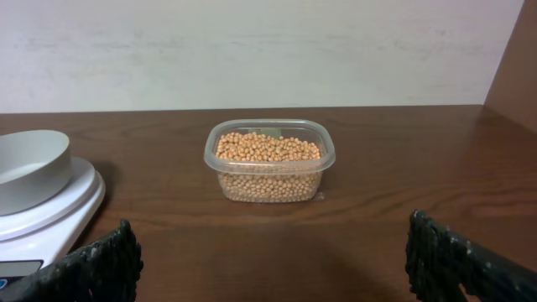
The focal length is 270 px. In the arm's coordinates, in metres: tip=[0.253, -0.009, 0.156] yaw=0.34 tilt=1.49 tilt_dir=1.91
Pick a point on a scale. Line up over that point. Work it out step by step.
Scale: pixel (42, 230)
Where the gripper would land: below the picture
Offset right in the picture ≈ -0.236 m
Offset up in the picture ≈ 0.139 m
Picture right, in the arm's axes = (cos(yaw), sin(yaw)) = (cos(0.34), sin(0.34)) = (0.943, 0.333)
Picture up, in the arm's axes = (-sin(yaw), cos(yaw)) = (-0.333, 0.943)
Move = offset right × picture right + offset up × picture up = -0.236 × (0.943, 0.333) + 0.139 × (-0.333, 0.943) = (-0.269, 0.052) m
New position = tip + move = (0.253, -0.009) + (-0.269, 0.052) = (-0.016, 0.043) m
Distance to move = √((-0.269)² + 0.052²) = 0.274 m
Lined up before moving (within 0.02 m)? 0.274 ≥ 0.02, so no
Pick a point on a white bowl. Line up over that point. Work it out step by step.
White bowl: pixel (34, 150)
Where the gripper would land: below the picture
Offset right in the picture ≈ -0.297 m
Offset up in the picture ≈ 0.233 m
Picture right, in the arm's axes = (cos(yaw), sin(yaw)) = (cos(0.34), sin(0.34)) = (0.943, 0.333)
Picture up, in the arm's axes = (-sin(yaw), cos(yaw)) = (-0.333, 0.943)
Move = offset right × picture right + offset up × picture up = -0.297 × (0.943, 0.333) + 0.233 × (-0.333, 0.943) = (-0.358, 0.121) m
New position = tip + move = (0.253, -0.009) + (-0.358, 0.121) = (-0.105, 0.112) m
Distance to move = √((-0.358)² + 0.121²) = 0.378 m
Lined up before moving (within 0.02 m)? 0.378 ≥ 0.02, so no
